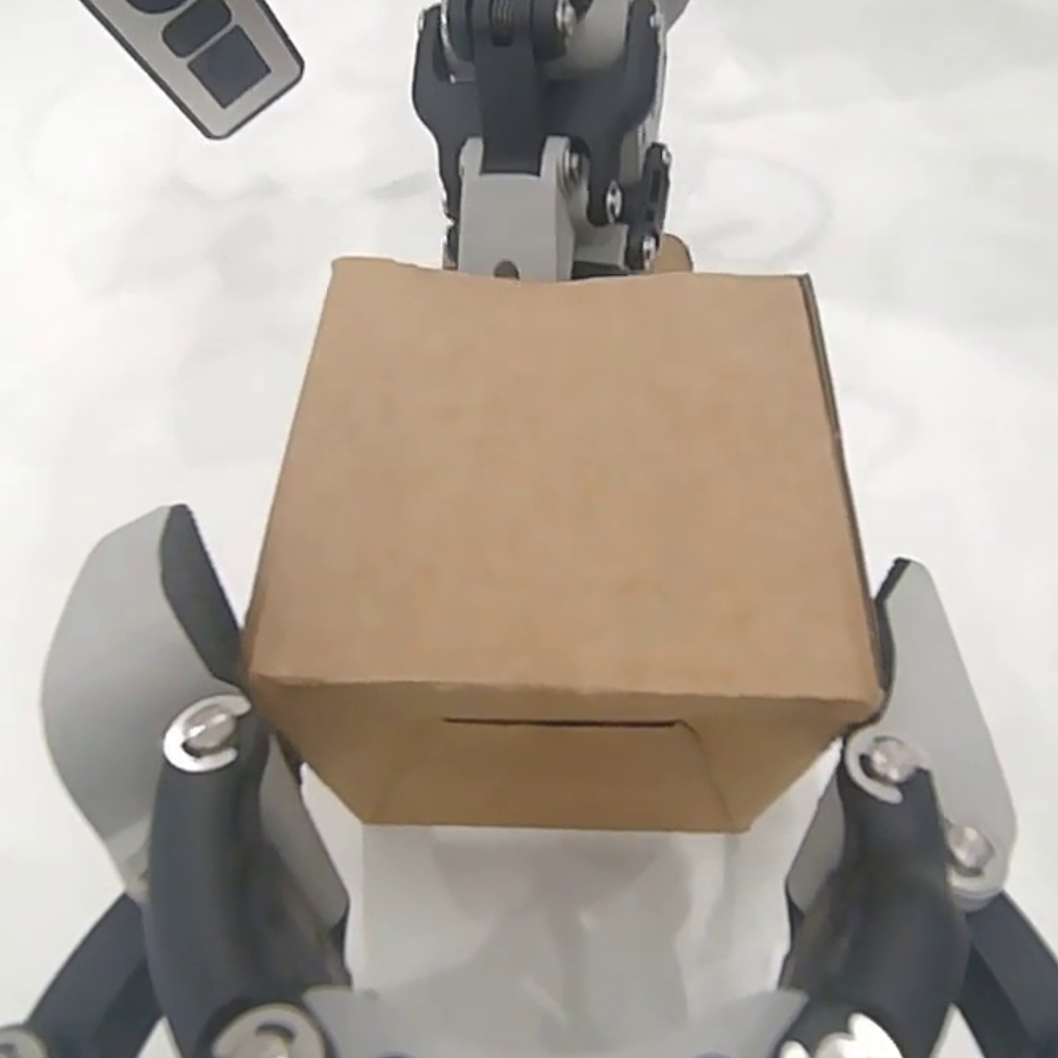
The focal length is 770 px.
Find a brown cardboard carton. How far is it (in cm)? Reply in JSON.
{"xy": [565, 576], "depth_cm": 9.5}
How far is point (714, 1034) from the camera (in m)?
0.061
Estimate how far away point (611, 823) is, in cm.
13.9
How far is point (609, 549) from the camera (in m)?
0.097
